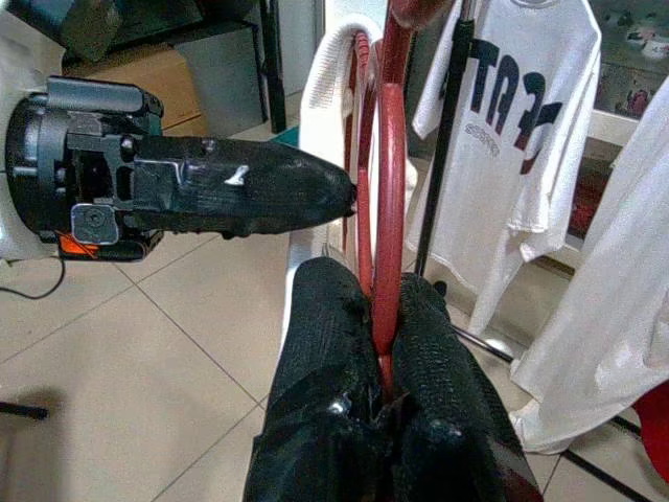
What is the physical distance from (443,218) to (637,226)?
308mm

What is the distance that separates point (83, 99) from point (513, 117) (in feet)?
1.949

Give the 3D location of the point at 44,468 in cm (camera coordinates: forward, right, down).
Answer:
(84.9, -57.8, 44.3)

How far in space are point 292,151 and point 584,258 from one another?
747 millimetres

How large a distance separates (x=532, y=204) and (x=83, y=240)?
57.3 cm

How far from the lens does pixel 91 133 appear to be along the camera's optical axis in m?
0.125

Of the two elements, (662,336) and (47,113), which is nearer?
(47,113)

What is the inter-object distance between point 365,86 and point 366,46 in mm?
15

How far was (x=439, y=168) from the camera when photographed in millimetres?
749

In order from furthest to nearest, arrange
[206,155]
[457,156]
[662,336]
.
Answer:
[457,156], [662,336], [206,155]

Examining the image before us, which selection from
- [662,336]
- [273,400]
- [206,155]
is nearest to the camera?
[273,400]

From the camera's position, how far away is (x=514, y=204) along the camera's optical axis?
63.2cm

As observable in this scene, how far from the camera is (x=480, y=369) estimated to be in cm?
6.8

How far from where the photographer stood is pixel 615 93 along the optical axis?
3.212 feet

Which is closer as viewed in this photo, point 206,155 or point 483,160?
point 206,155

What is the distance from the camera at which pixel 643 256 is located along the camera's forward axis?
57.7 cm

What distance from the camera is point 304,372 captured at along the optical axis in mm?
62

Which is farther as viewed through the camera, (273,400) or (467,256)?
(467,256)

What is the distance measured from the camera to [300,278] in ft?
0.274

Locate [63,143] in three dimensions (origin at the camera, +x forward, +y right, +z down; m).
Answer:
(0.123, -0.079, -0.030)

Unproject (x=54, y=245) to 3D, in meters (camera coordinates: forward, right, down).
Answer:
(0.142, -0.094, -0.001)

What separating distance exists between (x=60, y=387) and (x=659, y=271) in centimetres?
115.2

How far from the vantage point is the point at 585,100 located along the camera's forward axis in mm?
495
